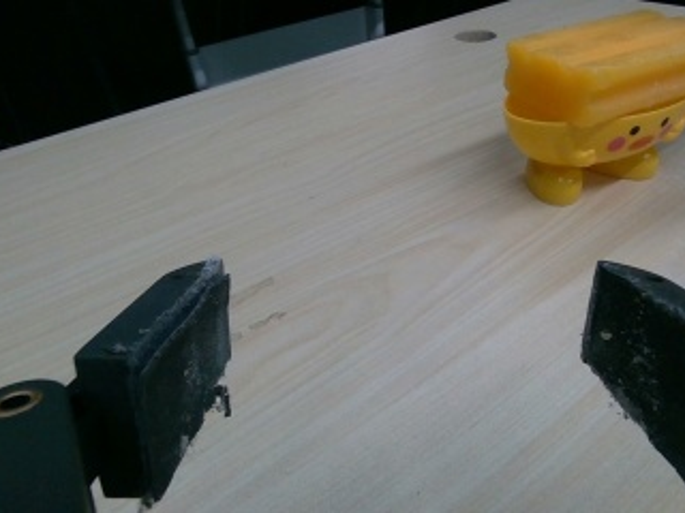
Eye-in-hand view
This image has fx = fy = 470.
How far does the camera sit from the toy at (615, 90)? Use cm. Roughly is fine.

About 24 centimetres

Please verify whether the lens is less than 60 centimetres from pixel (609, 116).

Yes

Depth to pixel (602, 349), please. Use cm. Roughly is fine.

About 9 centimetres

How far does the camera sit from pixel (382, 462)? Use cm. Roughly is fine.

About 18 centimetres

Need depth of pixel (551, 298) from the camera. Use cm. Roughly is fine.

About 23 centimetres

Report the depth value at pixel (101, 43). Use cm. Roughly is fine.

About 100 centimetres

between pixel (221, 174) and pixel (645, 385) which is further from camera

Pixel (221, 174)

